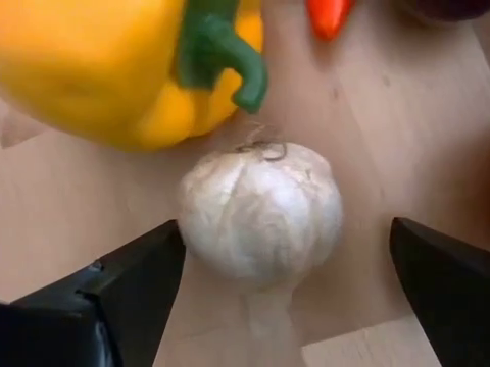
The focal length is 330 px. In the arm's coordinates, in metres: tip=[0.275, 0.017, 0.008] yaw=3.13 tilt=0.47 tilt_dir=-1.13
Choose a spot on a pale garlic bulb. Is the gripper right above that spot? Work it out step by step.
Pale garlic bulb: at (260, 212)
Spot straight below the gripper: (289, 240)
Offset right in the picture ≈ -0.004 m
Offset up in the picture ≈ 0.009 m
Picture right, in the arm's axes = (cos(yaw), sin(yaw)) = (cos(3.13), sin(3.13)) = (-1.000, 0.012)
Picture up, in the arm's axes = (-sin(yaw), cos(yaw)) = (-0.012, -1.000)
Move = offset right * picture right + offset up * picture up = -0.004 * (-1.000, 0.012) + 0.009 * (-0.012, -1.000) = (0.004, -0.009) m
New position = tip + move = (0.275, 0.017) + (0.004, -0.009) = (0.279, 0.008) m
Distance to move = sqrt(0.004^2 + (-0.009)^2) = 0.010 m
Lined up (within 0.02 m)? 0.010 < 0.02, so yes
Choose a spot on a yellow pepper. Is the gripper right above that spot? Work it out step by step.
Yellow pepper: at (92, 61)
Spot straight below the gripper: (289, 240)
Offset right in the picture ≈ -0.033 m
Offset up in the picture ≈ 0.041 m
Picture right, in the arm's axes = (cos(yaw), sin(yaw)) = (cos(3.13), sin(3.13)) = (-1.000, 0.012)
Picture up, in the arm's axes = (-sin(yaw), cos(yaw)) = (-0.012, -1.000)
Move = offset right * picture right + offset up * picture up = -0.033 * (-1.000, 0.012) + 0.041 * (-0.012, -1.000) = (0.033, -0.041) m
New position = tip + move = (0.275, 0.017) + (0.033, -0.041) = (0.308, -0.024) m
Distance to move = sqrt(0.033^2 + (-0.041)^2) = 0.053 m
Lined up (within 0.02 m)? 0.053 >= 0.02, so no
